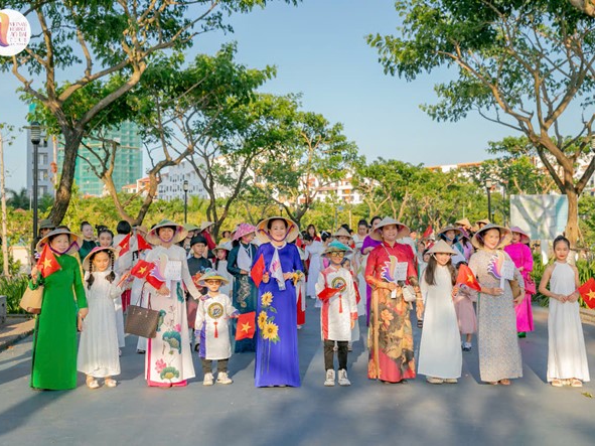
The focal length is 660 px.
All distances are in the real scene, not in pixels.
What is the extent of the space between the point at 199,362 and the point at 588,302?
5.01 m

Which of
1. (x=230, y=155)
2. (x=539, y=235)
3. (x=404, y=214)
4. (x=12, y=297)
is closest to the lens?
(x=12, y=297)

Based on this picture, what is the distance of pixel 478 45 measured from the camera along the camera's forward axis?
17.6m

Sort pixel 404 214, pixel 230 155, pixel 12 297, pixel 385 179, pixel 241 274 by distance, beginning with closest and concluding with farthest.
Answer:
pixel 241 274 < pixel 12 297 < pixel 230 155 < pixel 385 179 < pixel 404 214

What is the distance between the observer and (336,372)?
8.37 m

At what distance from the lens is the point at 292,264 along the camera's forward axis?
7.69m

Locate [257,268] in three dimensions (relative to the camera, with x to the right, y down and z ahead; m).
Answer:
(-0.47, 0.53, 7.67)

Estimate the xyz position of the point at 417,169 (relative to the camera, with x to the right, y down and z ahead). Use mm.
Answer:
(8652, -3852, 47513)

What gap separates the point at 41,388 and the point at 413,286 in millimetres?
4339

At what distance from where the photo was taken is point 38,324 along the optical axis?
7.54 m

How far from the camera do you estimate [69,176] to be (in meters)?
14.0

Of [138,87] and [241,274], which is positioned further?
[138,87]

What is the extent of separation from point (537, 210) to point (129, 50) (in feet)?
43.4

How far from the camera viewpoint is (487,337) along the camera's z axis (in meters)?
7.52

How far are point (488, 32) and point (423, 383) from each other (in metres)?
12.4

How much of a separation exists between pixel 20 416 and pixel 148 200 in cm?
1368

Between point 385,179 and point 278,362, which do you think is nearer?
point 278,362

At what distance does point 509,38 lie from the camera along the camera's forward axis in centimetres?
1712

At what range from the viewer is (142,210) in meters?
20.2

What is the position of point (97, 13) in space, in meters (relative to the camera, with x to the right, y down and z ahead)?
(-4.31, -4.51, 14.32)

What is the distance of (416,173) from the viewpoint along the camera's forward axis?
1846 inches

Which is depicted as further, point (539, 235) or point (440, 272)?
point (539, 235)

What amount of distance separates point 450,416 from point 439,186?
158 feet
